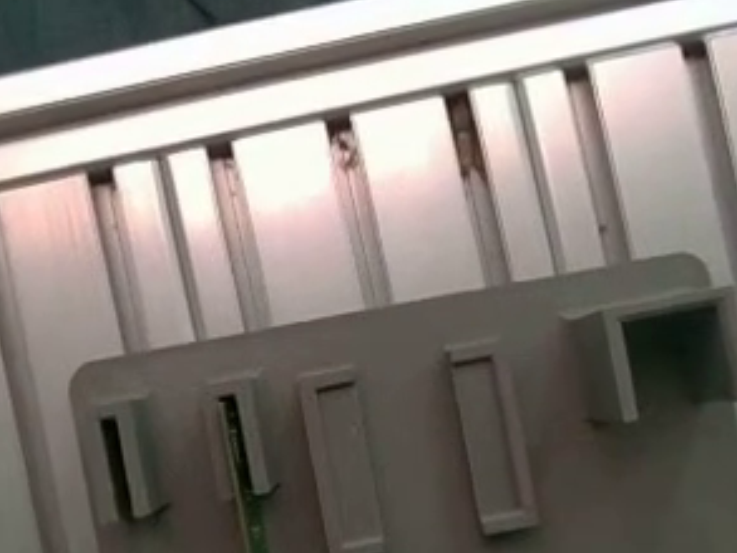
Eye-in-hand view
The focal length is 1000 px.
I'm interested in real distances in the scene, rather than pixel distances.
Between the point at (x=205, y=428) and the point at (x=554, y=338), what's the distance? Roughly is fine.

11cm

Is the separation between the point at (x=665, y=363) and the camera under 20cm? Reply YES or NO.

NO

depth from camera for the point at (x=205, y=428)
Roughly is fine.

31cm

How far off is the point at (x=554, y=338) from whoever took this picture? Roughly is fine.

32cm

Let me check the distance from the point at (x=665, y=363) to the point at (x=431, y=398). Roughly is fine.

7cm

